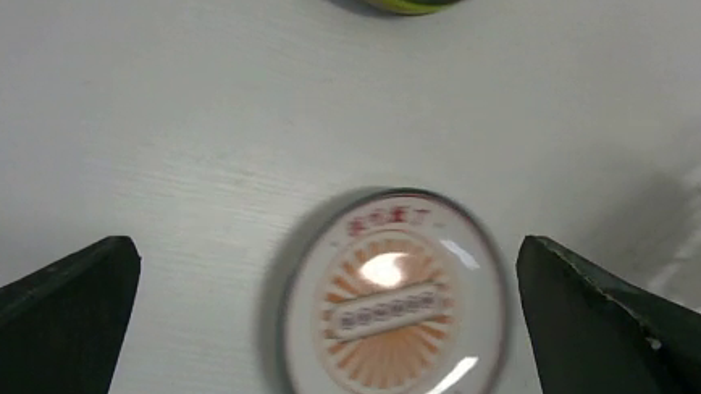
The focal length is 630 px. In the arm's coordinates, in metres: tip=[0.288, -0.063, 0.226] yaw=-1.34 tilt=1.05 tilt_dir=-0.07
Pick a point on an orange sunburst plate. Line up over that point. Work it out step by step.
Orange sunburst plate: pixel (390, 322)
Going straight down, the gripper lands at: (149, 241)
Offset right in the picture ≈ 0.156 m
Offset up in the picture ≈ -0.054 m
Picture right, in the arm's axes = (cos(yaw), sin(yaw)) = (cos(-1.34), sin(-1.34)) = (0.229, -0.973)
Picture up, in the arm's axes = (-sin(yaw), cos(yaw)) = (0.973, 0.229)
Move = offset right × picture right + offset up × picture up = 0.156 × (0.229, -0.973) + (-0.054) × (0.973, 0.229) = (-0.017, -0.164) m
Goal = tip + move = (0.288, -0.063) + (-0.017, -0.164) = (0.271, -0.227) m
Length of the move = √((-0.017)² + (-0.164)²) = 0.165 m
Lined up before moving (within 0.02 m)? 0.165 ≥ 0.02, so no
